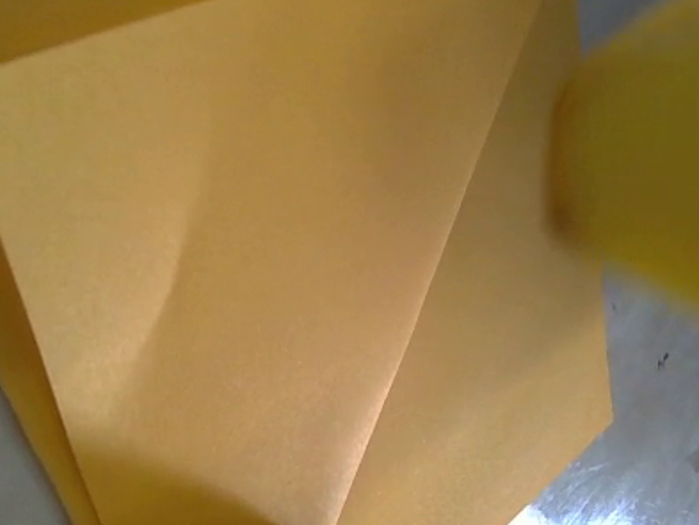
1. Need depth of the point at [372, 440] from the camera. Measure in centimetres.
It's 9.5 centimetres away.
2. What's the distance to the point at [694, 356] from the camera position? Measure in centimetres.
17.4 centimetres or so.
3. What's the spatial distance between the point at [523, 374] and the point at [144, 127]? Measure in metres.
approx 0.077 metres
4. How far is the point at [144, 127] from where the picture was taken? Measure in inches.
Roughly 2.6 inches from the viewpoint.
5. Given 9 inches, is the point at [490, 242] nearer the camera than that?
Yes.
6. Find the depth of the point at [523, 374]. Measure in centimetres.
Depth: 11.7 centimetres.
